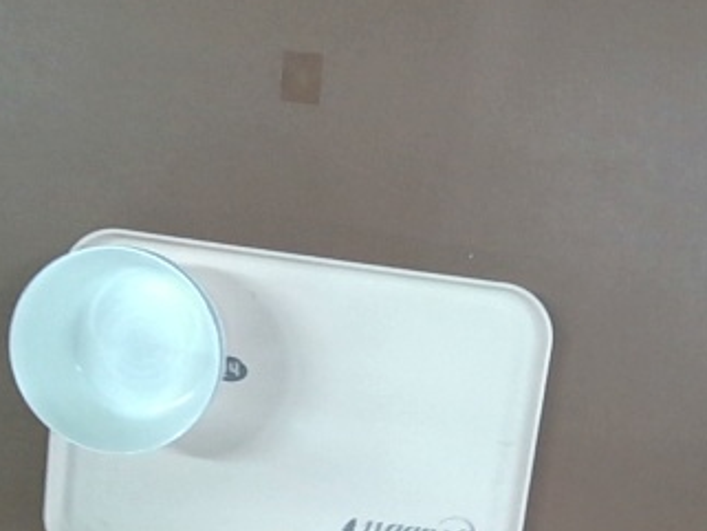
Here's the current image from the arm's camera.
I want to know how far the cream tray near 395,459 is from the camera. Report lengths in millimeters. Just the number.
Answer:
551
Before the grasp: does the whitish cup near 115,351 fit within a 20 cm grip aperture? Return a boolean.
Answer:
true
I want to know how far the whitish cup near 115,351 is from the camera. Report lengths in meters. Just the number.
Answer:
0.521
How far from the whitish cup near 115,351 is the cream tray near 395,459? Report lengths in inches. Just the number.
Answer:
7.3
